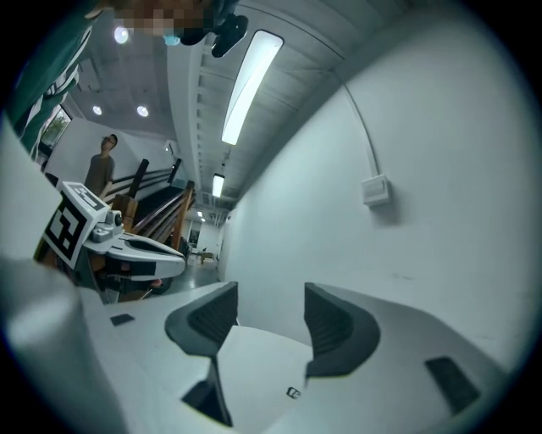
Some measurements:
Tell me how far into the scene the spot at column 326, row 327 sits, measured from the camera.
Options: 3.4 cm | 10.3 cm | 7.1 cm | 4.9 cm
7.1 cm
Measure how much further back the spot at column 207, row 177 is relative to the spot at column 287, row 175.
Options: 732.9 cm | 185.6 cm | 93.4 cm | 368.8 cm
185.6 cm
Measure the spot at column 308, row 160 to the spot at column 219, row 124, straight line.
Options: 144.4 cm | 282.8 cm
144.4 cm
